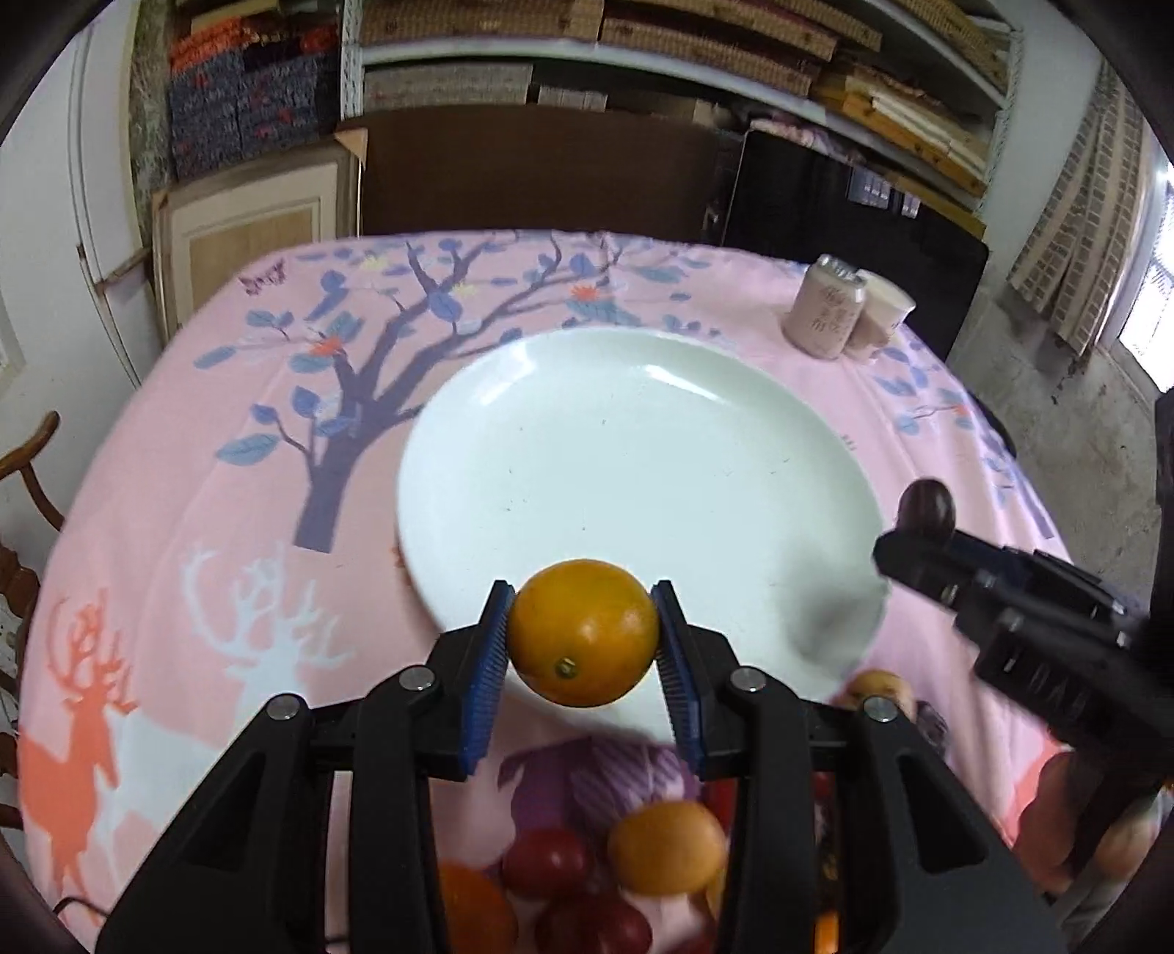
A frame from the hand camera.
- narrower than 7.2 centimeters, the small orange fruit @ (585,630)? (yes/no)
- yes
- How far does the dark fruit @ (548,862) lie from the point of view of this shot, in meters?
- 0.111 meters
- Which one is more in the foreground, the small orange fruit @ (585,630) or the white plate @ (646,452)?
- the small orange fruit
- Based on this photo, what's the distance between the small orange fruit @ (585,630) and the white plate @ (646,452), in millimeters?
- 180 millimeters
